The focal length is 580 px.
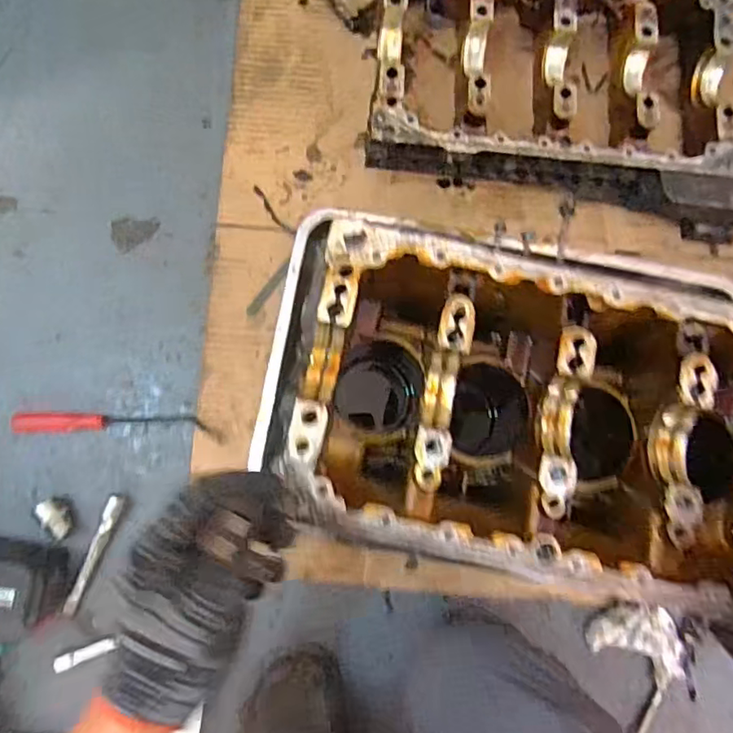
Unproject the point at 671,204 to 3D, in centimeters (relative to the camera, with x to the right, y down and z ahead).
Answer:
(33.2, -18.0, 62.9)

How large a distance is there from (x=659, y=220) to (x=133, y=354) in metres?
0.633

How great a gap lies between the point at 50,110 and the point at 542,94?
588 millimetres

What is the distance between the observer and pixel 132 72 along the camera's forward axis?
690 millimetres

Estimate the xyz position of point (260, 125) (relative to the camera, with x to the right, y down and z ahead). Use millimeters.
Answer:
(-129, -290, 676)

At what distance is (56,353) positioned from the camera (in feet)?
2.123

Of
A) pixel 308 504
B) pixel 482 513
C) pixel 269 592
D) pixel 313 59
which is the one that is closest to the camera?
pixel 308 504

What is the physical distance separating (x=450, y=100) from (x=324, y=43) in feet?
0.578

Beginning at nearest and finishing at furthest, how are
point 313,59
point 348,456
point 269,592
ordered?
1. point 348,456
2. point 269,592
3. point 313,59

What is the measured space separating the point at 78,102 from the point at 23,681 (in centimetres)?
64.4

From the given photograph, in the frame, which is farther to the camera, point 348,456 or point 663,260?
point 663,260

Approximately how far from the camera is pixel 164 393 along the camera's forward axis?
64.8cm

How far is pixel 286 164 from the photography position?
67.2 centimetres

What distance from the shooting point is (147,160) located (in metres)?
0.677

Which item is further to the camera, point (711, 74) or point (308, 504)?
point (711, 74)

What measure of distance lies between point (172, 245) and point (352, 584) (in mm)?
429

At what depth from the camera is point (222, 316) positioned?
65.4cm

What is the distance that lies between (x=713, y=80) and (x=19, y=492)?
0.902 meters

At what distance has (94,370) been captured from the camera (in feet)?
2.118

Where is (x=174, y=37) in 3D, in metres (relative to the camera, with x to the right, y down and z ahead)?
(-0.240, -0.410, 0.693)

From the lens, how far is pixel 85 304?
2.148 ft

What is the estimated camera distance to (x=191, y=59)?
2.266ft

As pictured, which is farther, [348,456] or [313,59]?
[313,59]
